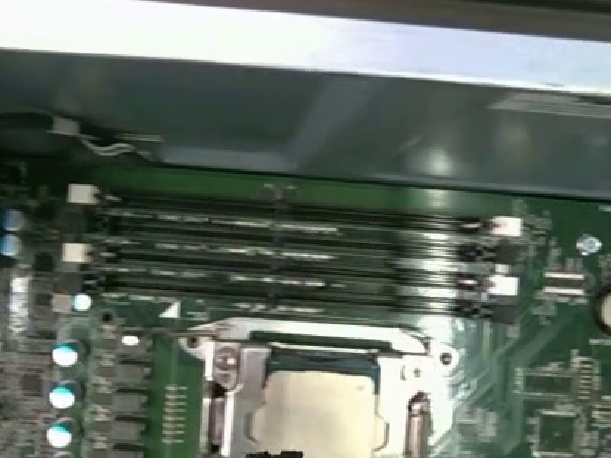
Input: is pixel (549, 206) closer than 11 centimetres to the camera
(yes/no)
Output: No.
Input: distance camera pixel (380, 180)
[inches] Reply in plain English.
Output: The distance from the camera to pixel (380, 180) is 8.5 inches.
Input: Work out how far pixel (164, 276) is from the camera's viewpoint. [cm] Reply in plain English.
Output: The depth of pixel (164, 276) is 21.2 centimetres.
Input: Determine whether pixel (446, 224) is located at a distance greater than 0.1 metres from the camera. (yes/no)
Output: Yes.
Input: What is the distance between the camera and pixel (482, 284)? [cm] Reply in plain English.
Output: Along the camera's viewing axis, pixel (482, 284) is 21.9 centimetres out.
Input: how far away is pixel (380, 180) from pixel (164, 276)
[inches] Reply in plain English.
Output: The distance from pixel (164, 276) to pixel (380, 180) is 3.4 inches.
